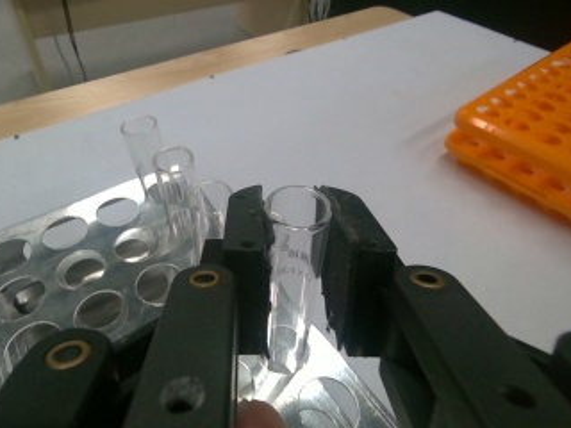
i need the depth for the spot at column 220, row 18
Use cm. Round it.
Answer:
229 cm
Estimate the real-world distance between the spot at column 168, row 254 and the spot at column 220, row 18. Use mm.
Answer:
2473 mm
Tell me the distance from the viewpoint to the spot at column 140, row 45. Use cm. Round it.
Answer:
195 cm
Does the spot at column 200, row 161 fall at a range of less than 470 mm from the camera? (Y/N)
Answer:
Y
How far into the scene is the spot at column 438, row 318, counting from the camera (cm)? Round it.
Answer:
6 cm
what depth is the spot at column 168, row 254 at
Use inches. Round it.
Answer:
6 in
